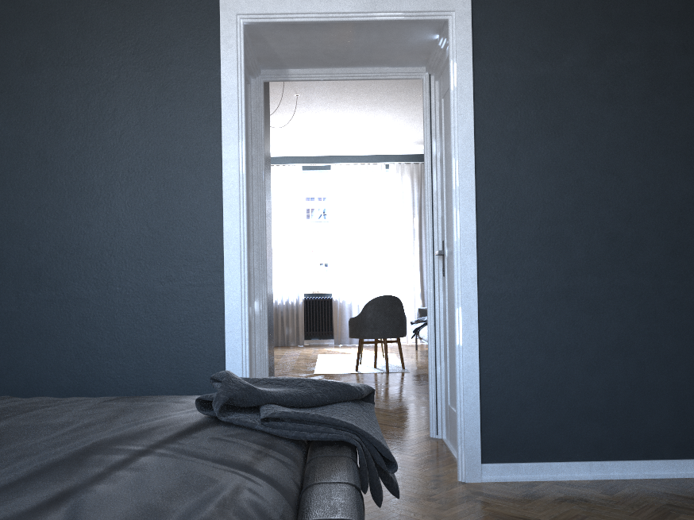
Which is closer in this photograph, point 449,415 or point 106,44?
point 106,44

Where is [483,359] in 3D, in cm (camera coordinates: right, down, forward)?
(64, 47, 329)

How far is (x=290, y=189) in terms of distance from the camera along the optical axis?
1082cm

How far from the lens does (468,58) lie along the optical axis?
331cm

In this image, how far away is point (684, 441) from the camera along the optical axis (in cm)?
330

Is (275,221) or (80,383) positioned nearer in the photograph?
(80,383)

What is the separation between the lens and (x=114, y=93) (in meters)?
3.31

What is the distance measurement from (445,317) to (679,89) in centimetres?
168

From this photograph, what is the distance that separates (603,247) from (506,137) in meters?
0.69

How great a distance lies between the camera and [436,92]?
13.8 ft

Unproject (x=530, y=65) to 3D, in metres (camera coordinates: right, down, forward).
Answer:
(0.87, -0.92, 3.35)

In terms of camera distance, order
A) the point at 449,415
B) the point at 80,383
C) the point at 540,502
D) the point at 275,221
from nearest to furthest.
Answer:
the point at 540,502, the point at 80,383, the point at 449,415, the point at 275,221

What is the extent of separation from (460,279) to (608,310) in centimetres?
71

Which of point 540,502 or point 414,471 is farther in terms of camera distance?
point 414,471

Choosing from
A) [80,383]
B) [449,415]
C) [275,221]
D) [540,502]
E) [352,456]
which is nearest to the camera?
[352,456]

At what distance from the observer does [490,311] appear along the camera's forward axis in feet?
10.8

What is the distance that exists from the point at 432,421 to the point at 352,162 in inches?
286

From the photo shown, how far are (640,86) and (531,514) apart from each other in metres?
2.02

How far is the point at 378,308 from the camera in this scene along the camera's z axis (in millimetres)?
7311

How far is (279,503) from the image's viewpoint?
3.93 feet

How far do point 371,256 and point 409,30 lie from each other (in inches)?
283

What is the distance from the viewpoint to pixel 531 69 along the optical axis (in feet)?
11.0

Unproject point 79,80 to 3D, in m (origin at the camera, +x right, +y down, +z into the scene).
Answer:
(-1.25, -0.84, 3.31)
